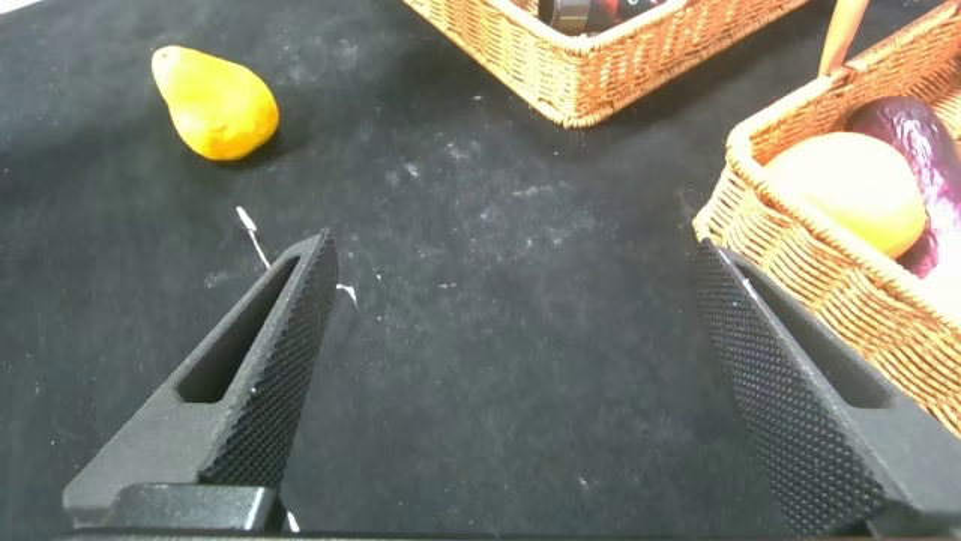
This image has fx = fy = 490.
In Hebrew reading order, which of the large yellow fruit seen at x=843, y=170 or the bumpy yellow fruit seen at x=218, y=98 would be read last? The bumpy yellow fruit
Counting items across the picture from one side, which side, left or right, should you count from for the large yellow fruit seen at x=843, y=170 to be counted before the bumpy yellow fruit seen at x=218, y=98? Right
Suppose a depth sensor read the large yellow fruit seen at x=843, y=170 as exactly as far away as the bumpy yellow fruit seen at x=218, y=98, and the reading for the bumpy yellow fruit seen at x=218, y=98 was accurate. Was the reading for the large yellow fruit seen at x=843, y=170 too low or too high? Too high
